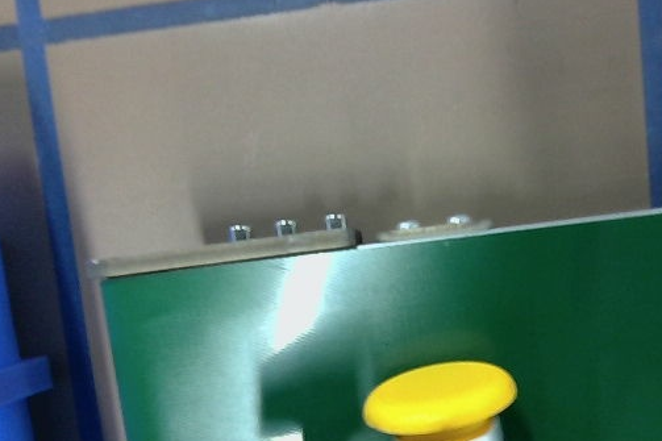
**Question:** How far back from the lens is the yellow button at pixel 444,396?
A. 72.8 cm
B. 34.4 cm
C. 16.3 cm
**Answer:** C

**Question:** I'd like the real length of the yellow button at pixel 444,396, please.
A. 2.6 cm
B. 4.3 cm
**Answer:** B

